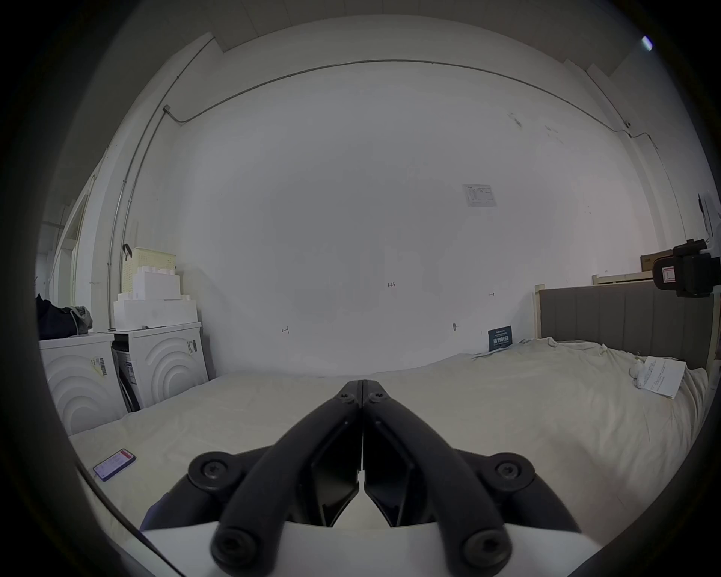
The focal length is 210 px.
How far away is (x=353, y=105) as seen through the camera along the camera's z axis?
1251mm

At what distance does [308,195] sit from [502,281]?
1.337 metres

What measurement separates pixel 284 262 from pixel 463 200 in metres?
1.194

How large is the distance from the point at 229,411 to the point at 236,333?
69.5 centimetres

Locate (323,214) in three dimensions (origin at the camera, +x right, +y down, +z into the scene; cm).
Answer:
(-22.6, -45.4, 122.4)

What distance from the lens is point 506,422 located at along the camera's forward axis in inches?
16.64

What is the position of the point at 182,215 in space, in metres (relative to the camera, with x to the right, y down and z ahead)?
(-1.514, -0.622, 1.309)

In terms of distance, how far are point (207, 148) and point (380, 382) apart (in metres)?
2.335

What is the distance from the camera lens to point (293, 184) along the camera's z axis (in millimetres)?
1246

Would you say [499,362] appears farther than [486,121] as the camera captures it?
No

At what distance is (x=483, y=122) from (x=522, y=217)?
86.9 centimetres

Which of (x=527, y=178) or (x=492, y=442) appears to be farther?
(x=527, y=178)

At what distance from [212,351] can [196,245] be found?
80.3 cm

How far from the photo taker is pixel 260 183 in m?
1.264

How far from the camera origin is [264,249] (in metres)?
1.239

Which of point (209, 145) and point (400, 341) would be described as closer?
point (400, 341)

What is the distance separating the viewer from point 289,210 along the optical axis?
1.239 meters

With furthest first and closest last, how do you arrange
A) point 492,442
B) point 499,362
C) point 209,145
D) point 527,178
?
1. point 209,145
2. point 527,178
3. point 499,362
4. point 492,442

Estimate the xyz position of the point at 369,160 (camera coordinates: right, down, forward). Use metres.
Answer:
(0.054, -0.841, 1.223)

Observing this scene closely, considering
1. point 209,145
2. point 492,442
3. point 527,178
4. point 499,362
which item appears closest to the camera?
point 492,442

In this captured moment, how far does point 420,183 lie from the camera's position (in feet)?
3.936

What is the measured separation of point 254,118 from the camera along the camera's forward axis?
1.308m

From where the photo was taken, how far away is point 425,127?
3.980 ft
